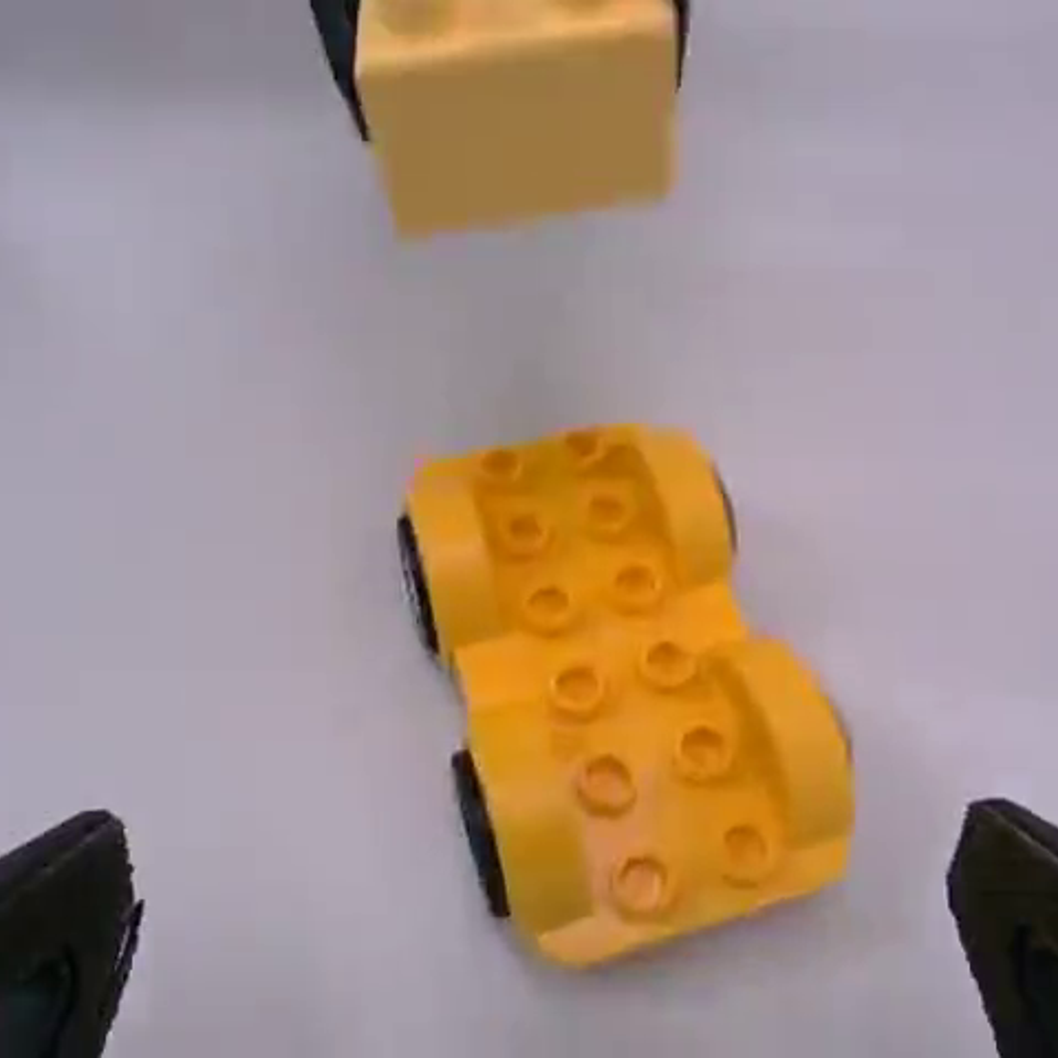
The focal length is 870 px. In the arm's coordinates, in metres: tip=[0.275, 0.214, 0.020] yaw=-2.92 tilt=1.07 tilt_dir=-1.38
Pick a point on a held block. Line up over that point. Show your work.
Held block: at (523, 131)
Spot straight below the gripper: (535, 922)
Offset right in the image ~ -0.004 m
Offset up in the image ~ 0.058 m
Image right, in the arm's axes = (cos(yaw), sin(yaw)) = (cos(-2.92), sin(-2.92)) = (-0.976, -0.220)
Image up, in the arm's axes = (-sin(yaw), cos(yaw)) = (0.220, -0.976)
Move = offset right * image right + offset up * image up = -0.004 * (-0.976, -0.220) + 0.058 * (0.220, -0.976) = (0.017, -0.056) m
Target = tip + move = (0.275, 0.214) + (0.017, -0.056) = (0.292, 0.158) m
Length of the move = sqrt(0.017**2 + (-0.056)**2) = 0.059 m
Lined up already (within 0.02 m)? 0.059 >= 0.02, so no
